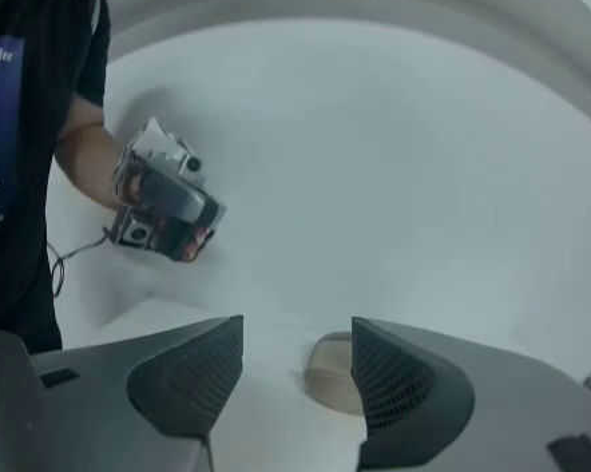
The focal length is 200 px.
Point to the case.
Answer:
(329, 373)

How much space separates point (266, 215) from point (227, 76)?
27.7 cm

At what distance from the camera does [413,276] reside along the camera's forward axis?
340 mm

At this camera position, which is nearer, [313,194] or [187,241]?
[187,241]

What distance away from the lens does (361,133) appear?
302 mm

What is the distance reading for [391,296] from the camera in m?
0.35

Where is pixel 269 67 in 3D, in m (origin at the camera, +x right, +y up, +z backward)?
(-0.047, 0.303, -0.294)

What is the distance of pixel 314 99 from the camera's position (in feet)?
0.98

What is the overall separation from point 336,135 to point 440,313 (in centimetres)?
40.0

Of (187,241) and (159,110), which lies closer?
(187,241)

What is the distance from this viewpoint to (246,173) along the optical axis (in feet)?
1.09

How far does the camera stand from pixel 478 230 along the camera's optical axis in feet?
1.01

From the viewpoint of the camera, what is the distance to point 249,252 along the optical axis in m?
0.35

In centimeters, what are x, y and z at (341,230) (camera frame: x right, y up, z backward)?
(7.8, 0.9, -33.4)

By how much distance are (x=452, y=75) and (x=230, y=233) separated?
1.751 ft

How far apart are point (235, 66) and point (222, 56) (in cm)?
4.2

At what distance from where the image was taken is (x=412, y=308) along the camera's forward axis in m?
0.35
